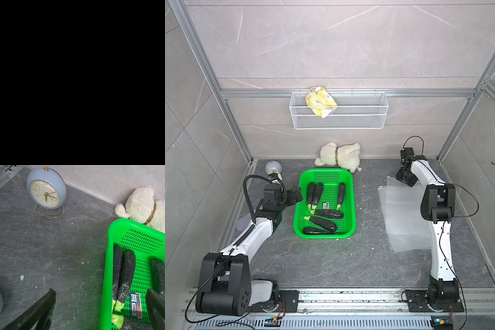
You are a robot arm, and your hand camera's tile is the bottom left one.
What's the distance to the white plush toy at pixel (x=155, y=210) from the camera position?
11.9 in

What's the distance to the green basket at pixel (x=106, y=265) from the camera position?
6.5 in

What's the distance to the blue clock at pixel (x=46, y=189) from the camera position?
9.5 in

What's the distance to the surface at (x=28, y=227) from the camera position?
10.6 in

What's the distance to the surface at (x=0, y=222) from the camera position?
10.3 in

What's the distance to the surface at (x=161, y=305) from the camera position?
2.4 in

